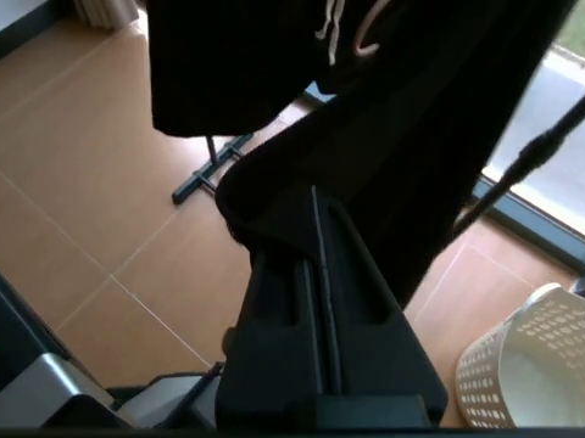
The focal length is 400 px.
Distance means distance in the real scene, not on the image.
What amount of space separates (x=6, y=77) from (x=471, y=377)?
6.568 ft

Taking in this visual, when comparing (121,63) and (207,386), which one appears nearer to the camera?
(207,386)

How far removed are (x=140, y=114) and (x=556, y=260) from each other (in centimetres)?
157.2

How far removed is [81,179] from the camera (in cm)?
140.1

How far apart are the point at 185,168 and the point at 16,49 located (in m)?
1.029

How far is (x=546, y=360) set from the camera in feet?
3.844

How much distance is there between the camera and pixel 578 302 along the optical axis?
1.004 meters

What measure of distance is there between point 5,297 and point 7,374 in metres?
0.072

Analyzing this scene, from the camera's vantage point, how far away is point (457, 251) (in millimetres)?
1312

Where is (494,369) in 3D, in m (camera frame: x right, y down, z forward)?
(0.457, 0.341, 0.904)

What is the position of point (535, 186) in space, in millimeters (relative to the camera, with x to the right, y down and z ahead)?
(815, -108, 1347)

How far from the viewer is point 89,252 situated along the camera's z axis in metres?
1.301

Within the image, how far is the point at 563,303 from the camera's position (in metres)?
1.043

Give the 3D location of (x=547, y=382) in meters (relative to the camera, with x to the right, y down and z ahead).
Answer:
(0.747, 0.480, 1.170)

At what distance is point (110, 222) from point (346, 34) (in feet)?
3.454

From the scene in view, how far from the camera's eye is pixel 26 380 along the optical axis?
0.322 m

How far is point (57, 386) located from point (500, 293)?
4.285 ft

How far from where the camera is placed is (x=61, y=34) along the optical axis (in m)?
1.652

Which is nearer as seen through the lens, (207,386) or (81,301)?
(207,386)

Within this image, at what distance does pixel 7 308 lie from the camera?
0.354 meters
